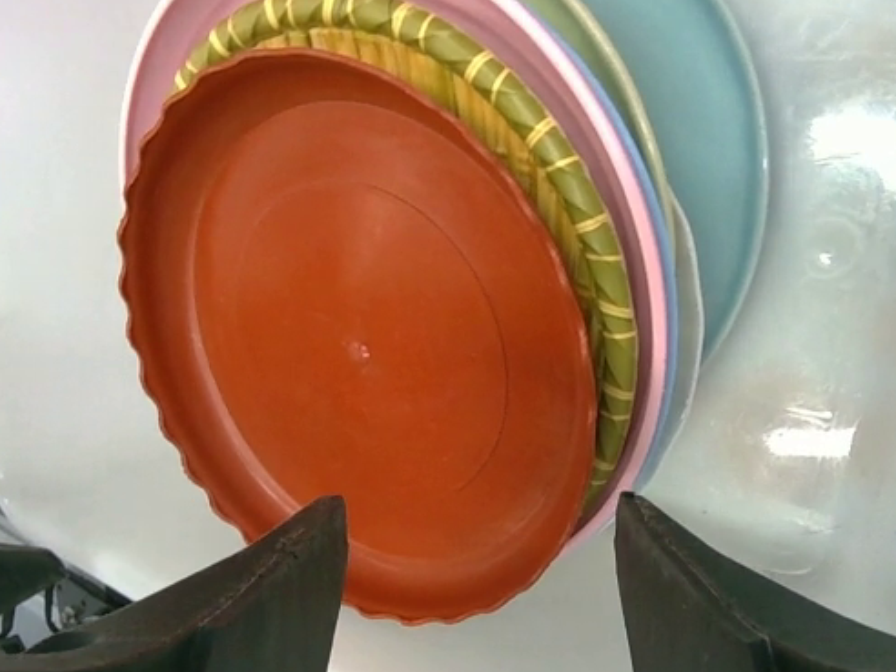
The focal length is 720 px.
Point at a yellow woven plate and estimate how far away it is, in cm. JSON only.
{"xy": [281, 19], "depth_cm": 18.0}
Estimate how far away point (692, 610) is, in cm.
9.2
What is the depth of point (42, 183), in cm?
31.3
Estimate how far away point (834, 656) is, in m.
0.068
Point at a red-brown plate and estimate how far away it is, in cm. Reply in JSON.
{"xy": [354, 328], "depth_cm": 22.3}
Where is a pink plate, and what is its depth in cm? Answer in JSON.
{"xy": [545, 66], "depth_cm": 15.4}
